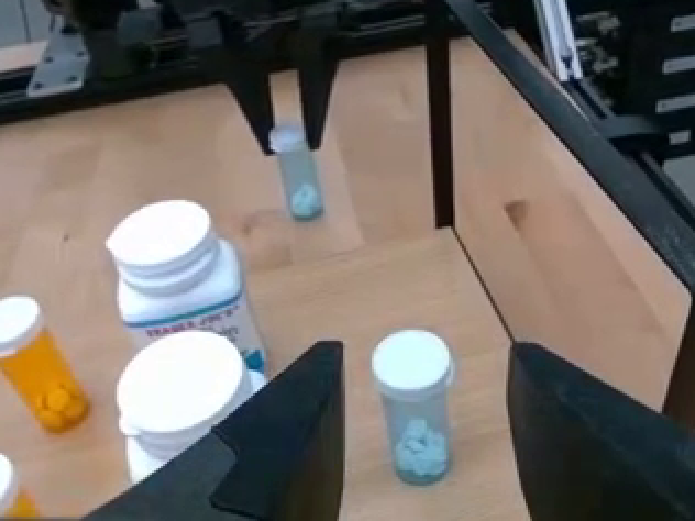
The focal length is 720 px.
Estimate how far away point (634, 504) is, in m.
0.07
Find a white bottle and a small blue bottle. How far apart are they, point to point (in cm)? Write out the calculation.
White bottle: pixel (179, 264), depth ≈ 26.4 cm
Small blue bottle: pixel (287, 139), depth ≈ 44.5 cm
Offset across the image ≈ 8.0 cm
Depth offset = 44.5 − 26.4 = 18.1 cm
Distance = √(offset across the image² + depth offset²) = √(8.0² + 18.1²) = 19.8 cm
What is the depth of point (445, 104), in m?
0.33
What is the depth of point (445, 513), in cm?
26.0
